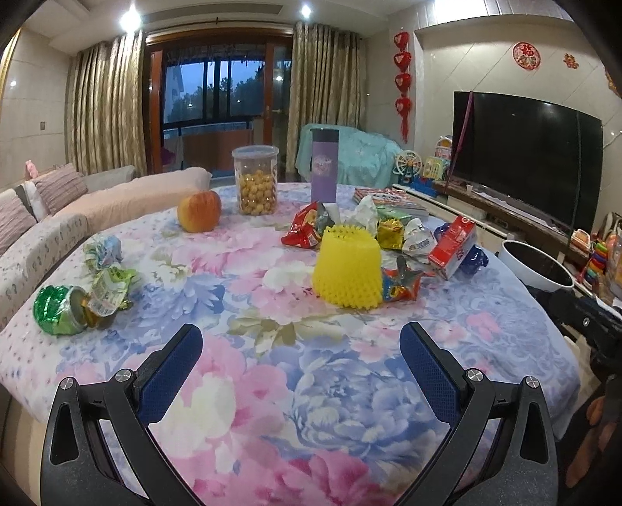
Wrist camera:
Prompt: Identify whichever of the spot at (135,287) and the apple near (199,211) lies farther from the camera. Return JSON.
Response: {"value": "apple near (199,211)"}

Prompt: Compute the depth of the purple flask near (325,171) in camera coordinates. In centimetres, please. Return JSON.
Response: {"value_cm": 51.4}

Prompt: Tell me the distance from the viewpoint to the bench near (272,389). In centimetres, please. Return JSON.
Response: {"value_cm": 16.3}

Prompt: Please tell me the depth of the spot at (361,176) as seen from the camera. In centimetres, please. Return JSON.
Response: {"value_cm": 188.0}

